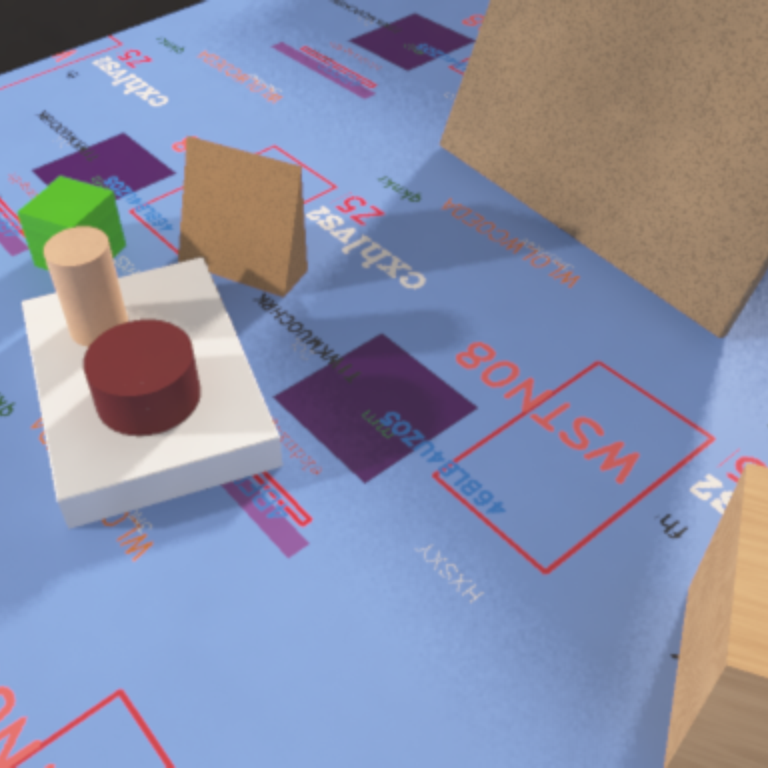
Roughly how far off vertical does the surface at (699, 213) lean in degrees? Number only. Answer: 21
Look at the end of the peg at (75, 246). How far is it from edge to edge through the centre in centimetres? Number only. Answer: 2.2
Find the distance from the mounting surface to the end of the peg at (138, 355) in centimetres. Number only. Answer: 2.0
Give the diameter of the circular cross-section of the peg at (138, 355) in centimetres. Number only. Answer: 3.7
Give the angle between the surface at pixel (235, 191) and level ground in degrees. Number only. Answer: 69
